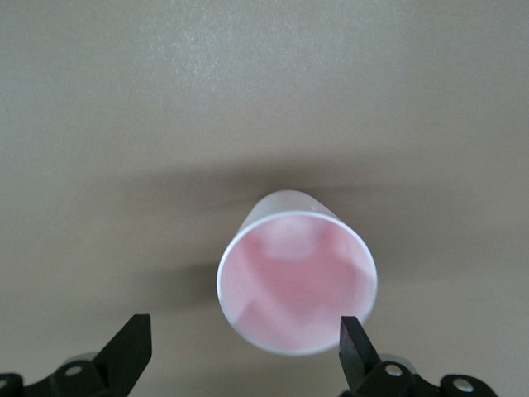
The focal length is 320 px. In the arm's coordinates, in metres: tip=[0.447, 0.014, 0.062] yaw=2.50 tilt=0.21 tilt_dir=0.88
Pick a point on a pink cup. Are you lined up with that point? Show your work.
Pink cup: pixel (294, 294)
Spot straight below the gripper: (246, 323)
Offset right in the picture: about 0.027 m
Offset up in the picture: about -0.005 m (measured parallel to the ground, though from here the point appears above the landing spot)
Picture right, in the arm's axes = (cos(yaw), sin(yaw)) = (cos(2.50), sin(2.50)) = (-0.801, 0.598)
Picture up, in the arm's axes = (-sin(yaw), cos(yaw)) = (-0.598, -0.801)
Move = offset right * picture right + offset up * picture up = 0.027 * (-0.801, 0.598) + (-0.005) * (-0.598, -0.801) = (-0.019, 0.020) m
New position = tip + move = (0.447, 0.014) + (-0.019, 0.020) = (0.428, 0.034) m
Distance to move = sqrt((-0.019)^2 + 0.020^2) = 0.028 m
Lined up (within 0.02 m)? 0.028 >= 0.02, so no
